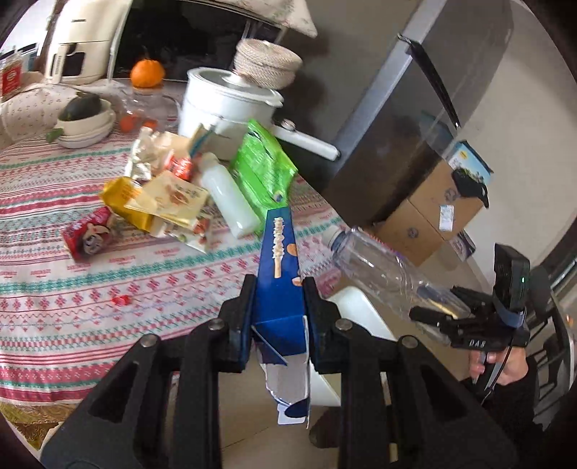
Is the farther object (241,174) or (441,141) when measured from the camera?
(441,141)

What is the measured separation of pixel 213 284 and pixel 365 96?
22.91 inches

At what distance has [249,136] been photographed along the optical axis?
15.08 inches

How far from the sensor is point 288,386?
7.9 cm

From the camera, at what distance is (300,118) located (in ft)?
2.30

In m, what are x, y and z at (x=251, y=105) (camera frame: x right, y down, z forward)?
(-0.054, -0.245, 0.395)

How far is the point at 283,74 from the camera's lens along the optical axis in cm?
43.9

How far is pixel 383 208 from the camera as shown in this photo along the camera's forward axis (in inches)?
43.84

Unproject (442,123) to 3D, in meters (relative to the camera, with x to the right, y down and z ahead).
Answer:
(0.701, -0.446, 0.683)

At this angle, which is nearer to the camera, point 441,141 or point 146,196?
point 146,196

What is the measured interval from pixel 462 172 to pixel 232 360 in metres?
1.16

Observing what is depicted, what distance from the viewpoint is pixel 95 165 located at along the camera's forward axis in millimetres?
323

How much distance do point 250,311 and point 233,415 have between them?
46.4 centimetres

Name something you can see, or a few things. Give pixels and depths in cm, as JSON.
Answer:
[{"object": "bin", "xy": [355, 307], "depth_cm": 48.2}, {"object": "flattened blue snack box", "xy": [280, 267], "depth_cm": 12.1}, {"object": "white pot", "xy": [231, 105], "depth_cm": 38.2}]

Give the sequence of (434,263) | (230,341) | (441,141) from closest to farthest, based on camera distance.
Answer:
1. (230,341)
2. (441,141)
3. (434,263)

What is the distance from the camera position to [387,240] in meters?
1.15

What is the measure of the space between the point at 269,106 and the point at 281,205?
240 millimetres

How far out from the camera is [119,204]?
26.8 centimetres
